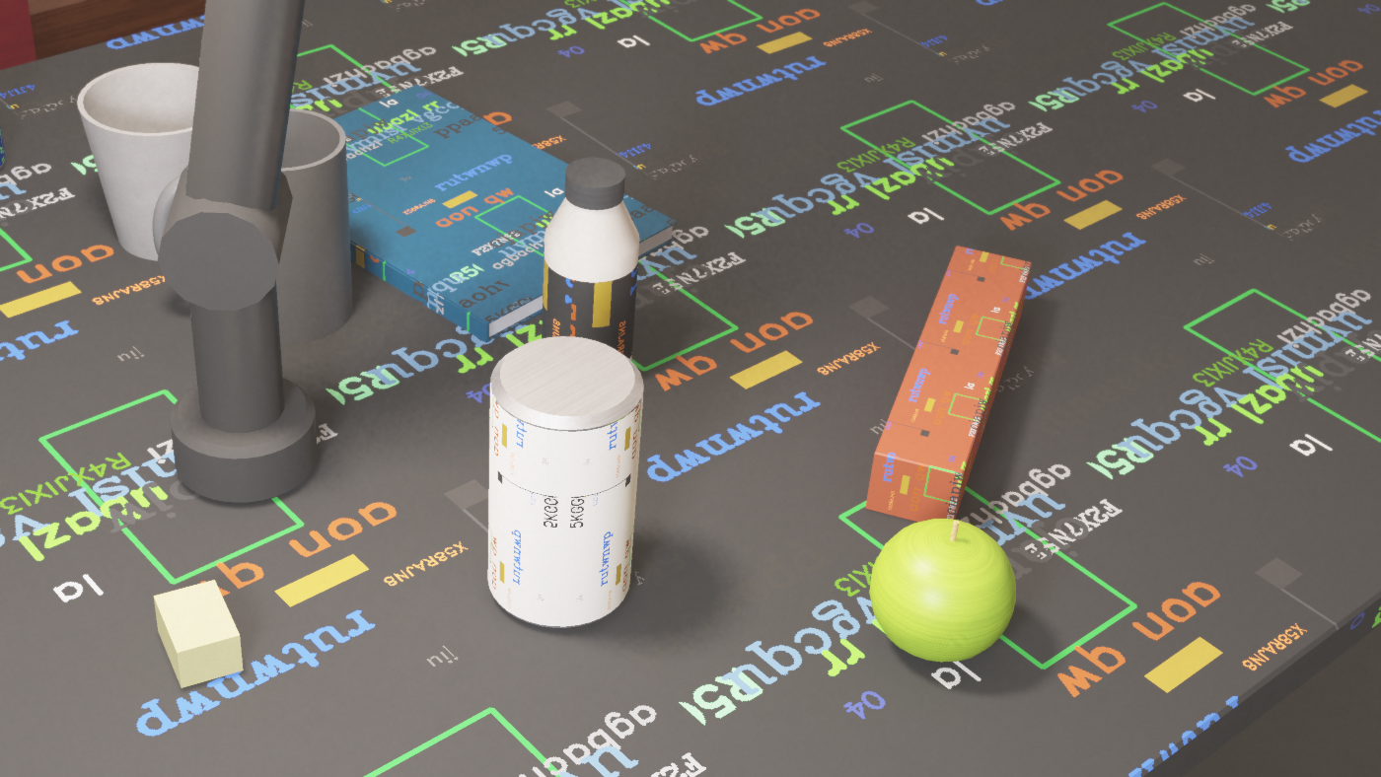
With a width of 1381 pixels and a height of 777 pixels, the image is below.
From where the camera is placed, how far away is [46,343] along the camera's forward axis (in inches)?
40.04

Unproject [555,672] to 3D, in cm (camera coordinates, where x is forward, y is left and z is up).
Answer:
(84.9, 6.0, -12.6)

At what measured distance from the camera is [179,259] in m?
0.843

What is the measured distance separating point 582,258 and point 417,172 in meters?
0.238

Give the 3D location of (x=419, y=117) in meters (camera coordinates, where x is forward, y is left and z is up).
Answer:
(1.215, 0.172, 0.172)

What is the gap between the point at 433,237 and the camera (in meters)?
1.104

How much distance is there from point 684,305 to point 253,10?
369mm

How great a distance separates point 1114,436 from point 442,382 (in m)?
0.359

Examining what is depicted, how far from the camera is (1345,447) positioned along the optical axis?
1027mm

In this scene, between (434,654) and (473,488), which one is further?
(473,488)

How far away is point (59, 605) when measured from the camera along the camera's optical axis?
860 mm

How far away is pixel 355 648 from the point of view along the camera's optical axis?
2.797 ft

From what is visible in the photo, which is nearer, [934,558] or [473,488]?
[934,558]

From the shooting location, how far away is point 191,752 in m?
0.797

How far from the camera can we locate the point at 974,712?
2.783 ft

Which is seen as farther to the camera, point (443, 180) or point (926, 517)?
point (443, 180)

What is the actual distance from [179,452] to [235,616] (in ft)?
0.326
